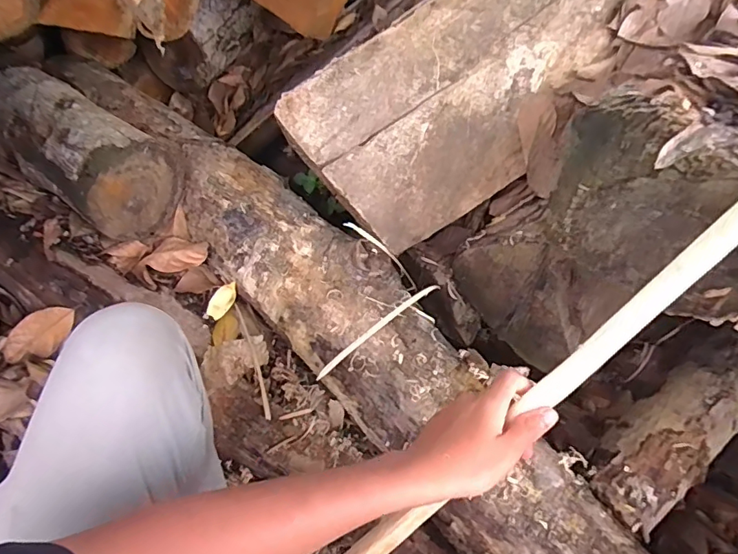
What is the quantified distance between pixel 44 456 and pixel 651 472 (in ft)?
2.417

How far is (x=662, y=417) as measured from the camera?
2.507 ft

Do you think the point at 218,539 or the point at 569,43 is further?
the point at 569,43

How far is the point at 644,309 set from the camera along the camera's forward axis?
18.38 inches

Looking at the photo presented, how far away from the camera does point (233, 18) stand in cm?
121.6

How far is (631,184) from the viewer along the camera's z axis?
0.567 m

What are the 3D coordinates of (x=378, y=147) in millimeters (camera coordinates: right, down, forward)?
(8, -192, 736)

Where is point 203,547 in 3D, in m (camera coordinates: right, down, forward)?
(-0.119, 0.193, 0.331)

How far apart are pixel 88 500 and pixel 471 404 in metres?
0.353

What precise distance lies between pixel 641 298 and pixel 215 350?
568 mm

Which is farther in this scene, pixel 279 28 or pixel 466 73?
pixel 279 28

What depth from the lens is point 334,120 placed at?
716 mm

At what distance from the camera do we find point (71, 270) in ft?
2.550

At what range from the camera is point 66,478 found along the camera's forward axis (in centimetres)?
39.6

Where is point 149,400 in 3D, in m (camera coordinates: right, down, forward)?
(-0.204, 0.115, 0.423)

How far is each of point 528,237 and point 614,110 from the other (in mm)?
219

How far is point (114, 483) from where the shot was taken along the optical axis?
0.409 meters

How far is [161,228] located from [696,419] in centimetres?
88.2

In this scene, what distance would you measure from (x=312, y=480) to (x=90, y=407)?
8.14 inches

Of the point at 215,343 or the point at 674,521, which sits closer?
the point at 215,343

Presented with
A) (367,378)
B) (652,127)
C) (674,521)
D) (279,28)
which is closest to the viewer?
(652,127)

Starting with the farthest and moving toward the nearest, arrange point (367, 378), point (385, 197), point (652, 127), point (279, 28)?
point (279, 28) > point (385, 197) > point (367, 378) > point (652, 127)

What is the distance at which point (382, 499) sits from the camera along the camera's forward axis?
40.2 cm
